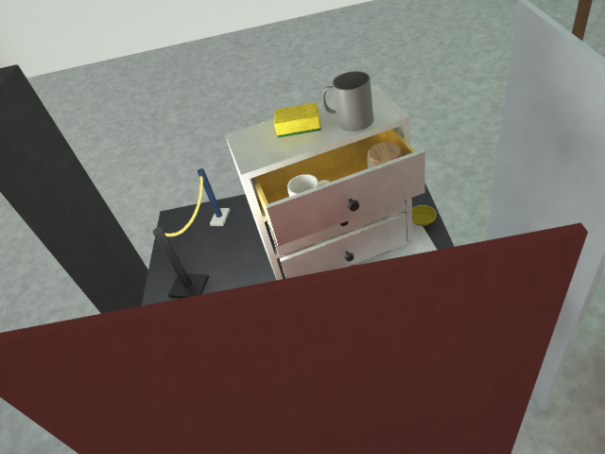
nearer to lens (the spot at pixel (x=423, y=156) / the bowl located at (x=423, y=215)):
the spot at pixel (x=423, y=156)
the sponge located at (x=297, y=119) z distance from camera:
115 cm
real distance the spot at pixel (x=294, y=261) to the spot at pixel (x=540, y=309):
68 cm
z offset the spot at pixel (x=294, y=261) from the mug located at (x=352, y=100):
24 cm
